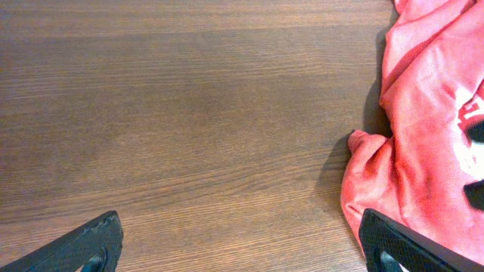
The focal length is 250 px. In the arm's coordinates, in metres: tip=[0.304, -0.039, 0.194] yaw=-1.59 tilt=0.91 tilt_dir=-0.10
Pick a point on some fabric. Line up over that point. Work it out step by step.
Fabric: pixel (411, 170)
Where the gripper would land: (222, 243)
Gap right in the image ≈ 0.257 m
Gap up in the image ≈ 0.097 m
Image right, in the arm's axes = (cos(yaw), sin(yaw)) = (cos(-1.59), sin(-1.59)) = (-0.019, -1.000)
Image up, in the arm's axes = (-sin(yaw), cos(yaw)) = (1.000, -0.019)
Move = gap right × image right + gap up × image up = 0.257 × (-0.019, -1.000) + 0.097 × (1.000, -0.019) = (0.092, -0.259) m
Goal = tip + move = (0.304, -0.039) + (0.092, -0.259) = (0.396, -0.298) m
Distance to move = √(0.092² + (-0.259)²) = 0.275 m
Already lined up (within 0.02 m)? 0.275 ≥ 0.02, so no
